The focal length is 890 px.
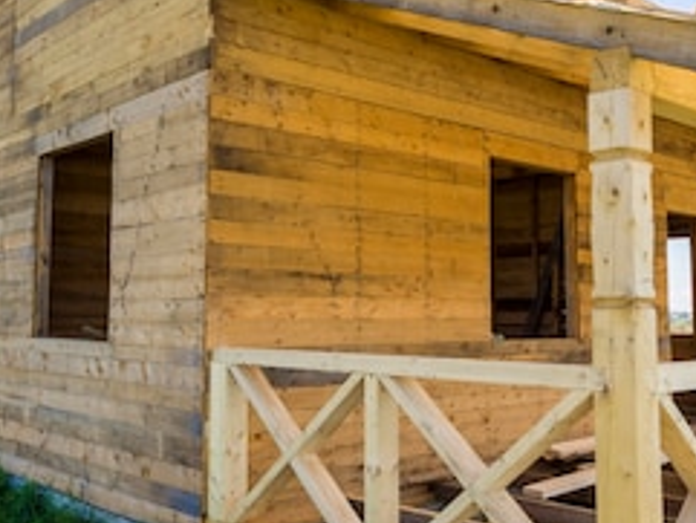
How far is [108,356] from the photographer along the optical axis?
6697mm

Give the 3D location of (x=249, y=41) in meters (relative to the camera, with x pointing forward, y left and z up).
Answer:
(5.86, 0.67, 1.47)

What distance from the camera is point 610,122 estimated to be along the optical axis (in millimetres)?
3656

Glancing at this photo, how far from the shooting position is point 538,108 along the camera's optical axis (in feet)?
25.7

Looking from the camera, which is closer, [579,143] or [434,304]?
[434,304]

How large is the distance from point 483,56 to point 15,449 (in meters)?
5.37

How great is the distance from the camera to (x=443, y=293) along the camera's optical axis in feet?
22.8

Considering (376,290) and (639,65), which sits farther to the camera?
(376,290)

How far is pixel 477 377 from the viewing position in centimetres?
409

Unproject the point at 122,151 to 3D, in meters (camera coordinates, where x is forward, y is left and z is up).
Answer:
(6.60, 1.71, 0.84)

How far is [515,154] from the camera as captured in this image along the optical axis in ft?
25.0

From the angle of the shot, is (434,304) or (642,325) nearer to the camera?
(642,325)

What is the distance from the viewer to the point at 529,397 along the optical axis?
7.85 m

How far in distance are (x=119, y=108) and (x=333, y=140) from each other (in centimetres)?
174

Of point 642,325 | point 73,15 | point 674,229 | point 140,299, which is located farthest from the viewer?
point 674,229

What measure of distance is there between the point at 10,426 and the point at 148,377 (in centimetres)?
259

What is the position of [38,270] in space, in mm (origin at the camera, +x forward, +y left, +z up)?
(7845, 2781, -69)

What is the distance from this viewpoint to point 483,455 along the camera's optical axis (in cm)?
750

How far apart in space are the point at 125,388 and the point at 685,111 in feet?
14.0

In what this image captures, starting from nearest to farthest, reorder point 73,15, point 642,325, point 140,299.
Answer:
point 642,325 → point 140,299 → point 73,15

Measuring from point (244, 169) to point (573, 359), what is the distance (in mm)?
3792

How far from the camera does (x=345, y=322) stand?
6270 millimetres

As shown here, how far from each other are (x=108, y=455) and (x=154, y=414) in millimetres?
781
